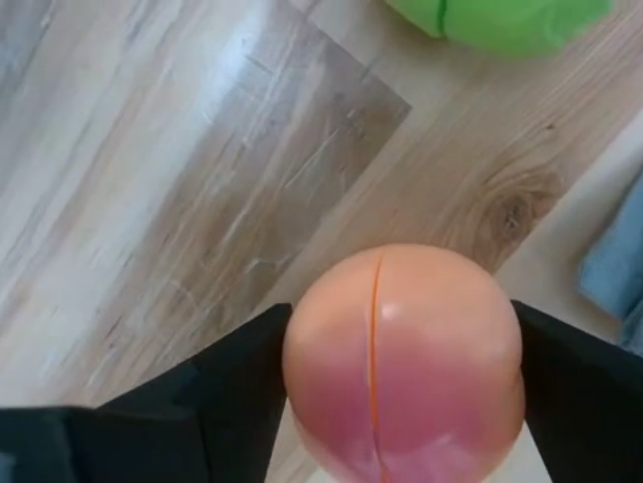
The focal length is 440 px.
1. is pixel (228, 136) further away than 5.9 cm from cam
yes
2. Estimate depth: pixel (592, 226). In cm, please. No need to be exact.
11 cm
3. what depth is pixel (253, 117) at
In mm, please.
106 mm
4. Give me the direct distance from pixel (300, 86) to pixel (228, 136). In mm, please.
21 mm
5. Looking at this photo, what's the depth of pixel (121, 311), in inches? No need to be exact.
5 in
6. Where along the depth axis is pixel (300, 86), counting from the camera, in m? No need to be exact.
0.10 m
